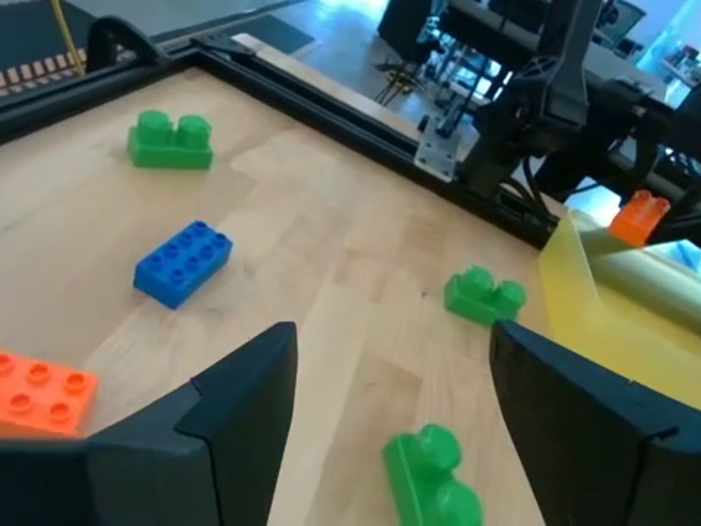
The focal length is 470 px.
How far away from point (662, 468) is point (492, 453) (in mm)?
285

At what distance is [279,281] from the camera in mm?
350

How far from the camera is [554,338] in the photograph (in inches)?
17.06

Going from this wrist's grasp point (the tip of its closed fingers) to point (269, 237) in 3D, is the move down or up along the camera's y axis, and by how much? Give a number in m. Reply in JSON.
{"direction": "up", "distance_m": 0.041}

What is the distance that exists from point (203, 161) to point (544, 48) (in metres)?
0.365

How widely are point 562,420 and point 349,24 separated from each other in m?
4.417

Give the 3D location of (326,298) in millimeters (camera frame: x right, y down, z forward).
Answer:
(-18, 27, 357)

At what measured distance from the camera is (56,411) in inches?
8.15

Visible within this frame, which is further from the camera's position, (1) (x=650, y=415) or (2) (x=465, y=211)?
(2) (x=465, y=211)

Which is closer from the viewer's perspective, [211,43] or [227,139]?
[227,139]

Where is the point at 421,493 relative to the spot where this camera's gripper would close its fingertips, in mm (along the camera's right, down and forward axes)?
(28, 102, 139)

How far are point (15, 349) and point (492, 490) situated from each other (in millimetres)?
282

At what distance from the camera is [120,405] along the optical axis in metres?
0.238

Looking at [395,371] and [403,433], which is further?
[395,371]

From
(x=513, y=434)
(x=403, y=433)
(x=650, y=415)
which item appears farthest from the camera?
(x=403, y=433)

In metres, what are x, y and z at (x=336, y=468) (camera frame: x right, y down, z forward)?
(-0.008, 0.114, 0.261)

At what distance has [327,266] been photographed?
385 mm

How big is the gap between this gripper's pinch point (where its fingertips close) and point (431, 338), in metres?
0.272

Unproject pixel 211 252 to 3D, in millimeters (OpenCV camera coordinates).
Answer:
(-92, -7, 312)

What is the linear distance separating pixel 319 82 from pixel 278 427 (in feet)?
1.976

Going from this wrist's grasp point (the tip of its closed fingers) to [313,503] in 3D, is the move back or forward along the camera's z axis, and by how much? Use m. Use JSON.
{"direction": "forward", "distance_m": 0.132}

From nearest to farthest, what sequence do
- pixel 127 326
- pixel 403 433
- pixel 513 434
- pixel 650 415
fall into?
pixel 650 415 → pixel 513 434 → pixel 127 326 → pixel 403 433

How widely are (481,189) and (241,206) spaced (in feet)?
0.967

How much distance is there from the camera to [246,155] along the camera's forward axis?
17.91 inches

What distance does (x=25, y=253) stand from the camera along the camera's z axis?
28.0 cm

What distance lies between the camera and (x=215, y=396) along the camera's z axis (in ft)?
0.230

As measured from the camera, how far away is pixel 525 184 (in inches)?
26.01
